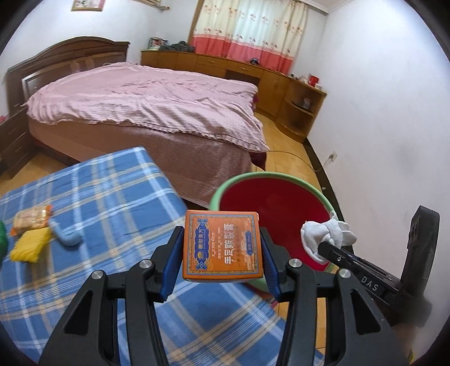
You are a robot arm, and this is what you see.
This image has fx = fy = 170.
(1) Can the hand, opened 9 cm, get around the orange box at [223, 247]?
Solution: yes
